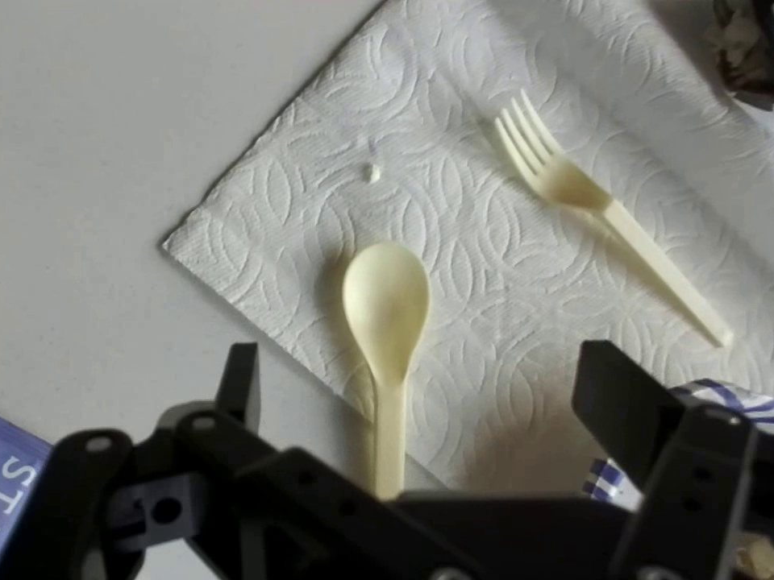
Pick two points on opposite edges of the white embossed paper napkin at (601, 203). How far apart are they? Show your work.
Real size ≈ 20.3 cm
Edges: (408, 415), (716, 79)
Apparent size = √((716 - 408)² + (415 - 79)²) = 456 px
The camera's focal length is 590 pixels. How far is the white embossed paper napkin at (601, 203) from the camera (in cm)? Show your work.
Depth = focal length × real size / apparent size = 590 × 20.3 / 456 = 26.3 cm
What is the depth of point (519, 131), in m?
0.25
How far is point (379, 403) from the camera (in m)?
0.23
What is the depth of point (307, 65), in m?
0.24
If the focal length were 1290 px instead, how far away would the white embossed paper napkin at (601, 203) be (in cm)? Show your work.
Depth = focal length × real size / apparent size = 1290 × 20.3 / 456 = 57.4 cm
